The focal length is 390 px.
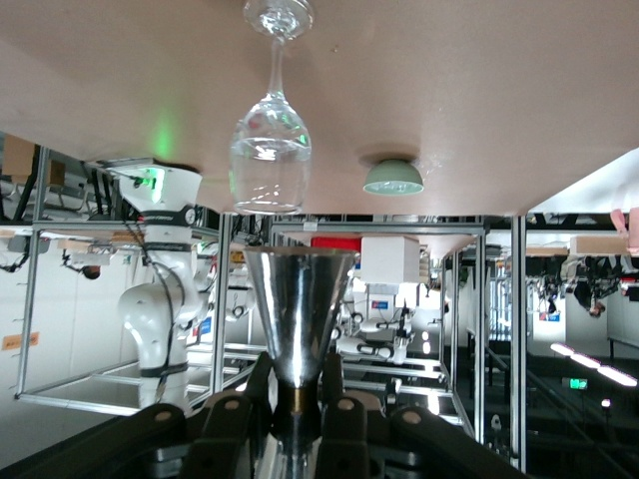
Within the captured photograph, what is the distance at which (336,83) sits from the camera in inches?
20.27

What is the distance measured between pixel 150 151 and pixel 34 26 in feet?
1.39

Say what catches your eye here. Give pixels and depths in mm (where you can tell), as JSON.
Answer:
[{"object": "jigger", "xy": [300, 309], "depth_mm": 122}, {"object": "glass", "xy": [270, 150]}]

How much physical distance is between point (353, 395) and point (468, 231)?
2112mm

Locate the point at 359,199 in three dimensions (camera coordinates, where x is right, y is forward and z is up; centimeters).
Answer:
(12.2, 126.7, 14.6)

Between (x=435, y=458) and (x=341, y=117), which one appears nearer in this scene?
(x=435, y=458)

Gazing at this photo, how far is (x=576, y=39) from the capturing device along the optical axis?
1.318 ft

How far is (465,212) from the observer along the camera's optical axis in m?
1.42

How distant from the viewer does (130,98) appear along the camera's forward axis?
578 mm

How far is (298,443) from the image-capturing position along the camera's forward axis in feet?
0.43

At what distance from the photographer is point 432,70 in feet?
1.55

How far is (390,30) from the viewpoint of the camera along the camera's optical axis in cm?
39.8

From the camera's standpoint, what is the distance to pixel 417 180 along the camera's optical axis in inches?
32.45

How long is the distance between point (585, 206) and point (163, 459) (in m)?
1.51

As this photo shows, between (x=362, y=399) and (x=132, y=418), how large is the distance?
0.07 m

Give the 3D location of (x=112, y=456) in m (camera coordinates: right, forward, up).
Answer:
(-0.051, 0.093, -0.052)

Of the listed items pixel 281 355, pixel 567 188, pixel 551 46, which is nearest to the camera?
pixel 281 355

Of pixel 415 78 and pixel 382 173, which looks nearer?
pixel 415 78
